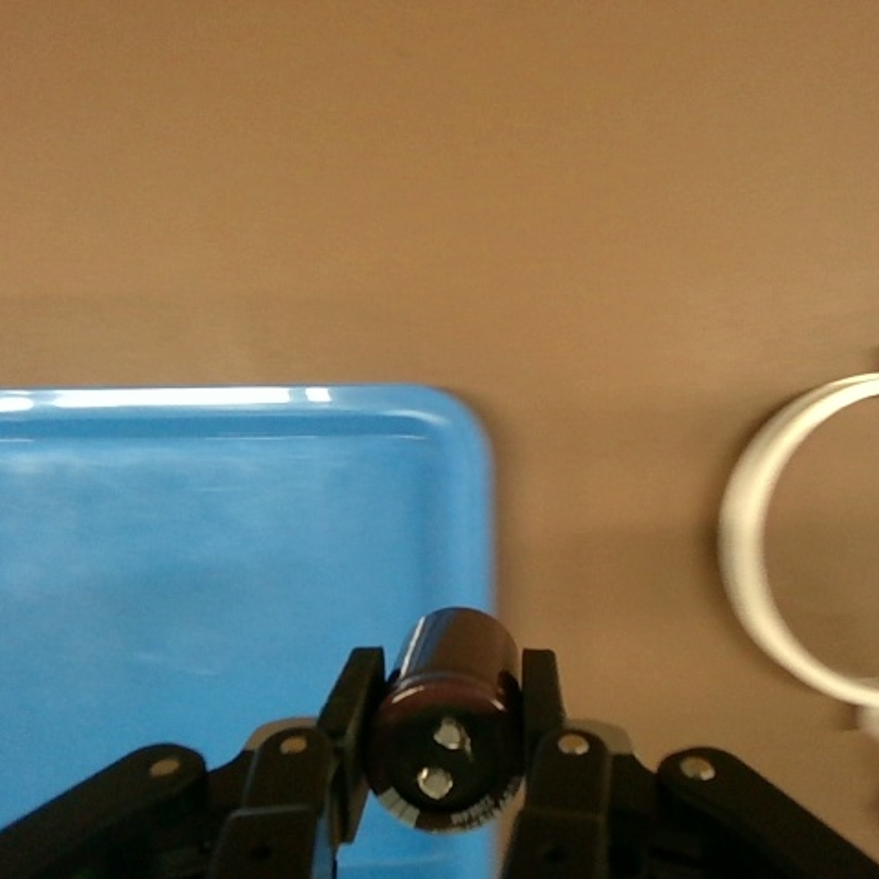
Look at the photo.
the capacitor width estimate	1.1 inches.
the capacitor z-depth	5.1 inches.
